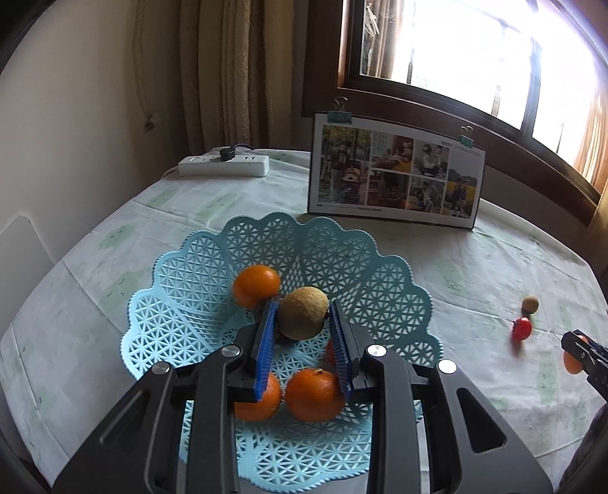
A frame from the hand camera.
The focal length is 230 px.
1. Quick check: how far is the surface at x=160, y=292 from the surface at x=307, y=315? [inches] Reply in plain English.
4.9 inches or so.
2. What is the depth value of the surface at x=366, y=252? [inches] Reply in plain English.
8.0 inches from the camera.
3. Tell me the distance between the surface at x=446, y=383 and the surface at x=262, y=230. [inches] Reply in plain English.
About 7.8 inches.
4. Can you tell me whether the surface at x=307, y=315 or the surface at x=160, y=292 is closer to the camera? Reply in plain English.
The surface at x=307, y=315 is nearer.
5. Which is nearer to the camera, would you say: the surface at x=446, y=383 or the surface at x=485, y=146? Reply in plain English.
Going with the surface at x=446, y=383.
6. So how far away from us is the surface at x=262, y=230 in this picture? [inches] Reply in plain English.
Around 8.7 inches.
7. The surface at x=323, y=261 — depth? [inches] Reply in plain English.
Its depth is about 8.7 inches.
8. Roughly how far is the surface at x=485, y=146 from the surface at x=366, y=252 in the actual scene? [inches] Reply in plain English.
Close to 27.0 inches.
